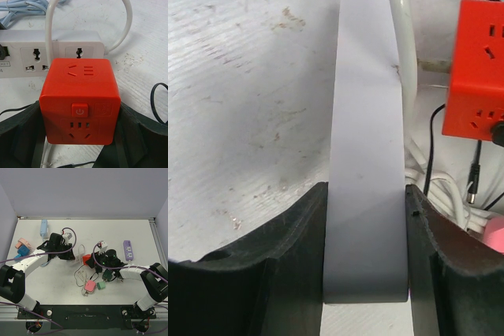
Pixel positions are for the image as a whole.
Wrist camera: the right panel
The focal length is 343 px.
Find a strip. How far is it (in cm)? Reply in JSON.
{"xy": [366, 115], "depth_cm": 14.7}
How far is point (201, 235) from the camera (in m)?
0.214
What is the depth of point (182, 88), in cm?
19.5
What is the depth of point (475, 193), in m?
0.304
